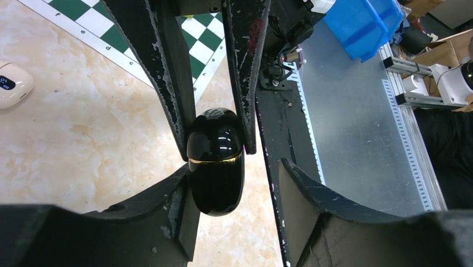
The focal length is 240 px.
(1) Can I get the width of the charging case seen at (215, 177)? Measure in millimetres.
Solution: 23 millimetres
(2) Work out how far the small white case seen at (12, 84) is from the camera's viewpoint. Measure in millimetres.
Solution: 267 millimetres
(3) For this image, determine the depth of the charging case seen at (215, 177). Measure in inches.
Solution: 4 inches
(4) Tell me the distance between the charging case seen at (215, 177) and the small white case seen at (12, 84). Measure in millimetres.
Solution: 307 millimetres
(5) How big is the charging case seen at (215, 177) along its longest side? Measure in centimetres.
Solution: 5 centimetres
